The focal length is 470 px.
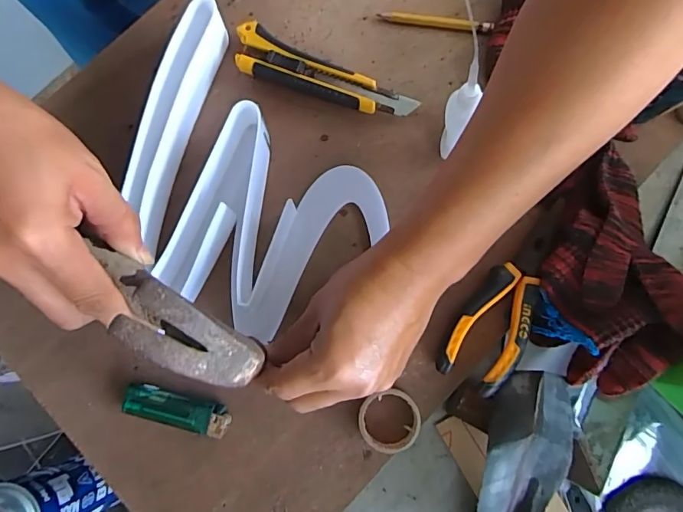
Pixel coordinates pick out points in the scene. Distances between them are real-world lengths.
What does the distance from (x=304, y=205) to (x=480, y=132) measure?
0.553ft

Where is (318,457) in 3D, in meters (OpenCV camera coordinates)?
(-0.017, 0.150, 0.348)

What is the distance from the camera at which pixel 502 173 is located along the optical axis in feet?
0.82

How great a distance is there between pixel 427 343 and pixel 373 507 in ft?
0.43

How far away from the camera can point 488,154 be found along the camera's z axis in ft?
0.83

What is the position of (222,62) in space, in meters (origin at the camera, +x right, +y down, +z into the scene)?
(-0.105, -0.170, 0.411)

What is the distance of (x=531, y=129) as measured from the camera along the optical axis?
0.770 feet

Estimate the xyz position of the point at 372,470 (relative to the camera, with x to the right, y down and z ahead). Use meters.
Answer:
(0.023, 0.159, 0.344)

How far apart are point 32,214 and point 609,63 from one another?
0.28 metres

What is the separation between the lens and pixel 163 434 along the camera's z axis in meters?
0.35

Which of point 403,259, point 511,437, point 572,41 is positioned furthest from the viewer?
point 511,437

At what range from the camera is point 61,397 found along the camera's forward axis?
1.182 ft

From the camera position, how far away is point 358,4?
1.375ft

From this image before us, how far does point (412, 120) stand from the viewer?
39.8 cm

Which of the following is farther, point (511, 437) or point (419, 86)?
point (419, 86)

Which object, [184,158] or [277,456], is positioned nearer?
[277,456]

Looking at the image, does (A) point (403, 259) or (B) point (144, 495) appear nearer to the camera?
(A) point (403, 259)

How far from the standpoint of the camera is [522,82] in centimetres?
23.7

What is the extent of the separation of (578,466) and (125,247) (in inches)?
13.12

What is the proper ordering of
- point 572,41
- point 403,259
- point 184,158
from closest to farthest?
point 572,41 → point 403,259 → point 184,158

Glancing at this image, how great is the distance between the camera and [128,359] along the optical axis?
367 mm

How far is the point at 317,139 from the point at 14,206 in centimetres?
23.1

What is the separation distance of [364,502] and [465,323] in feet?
0.52
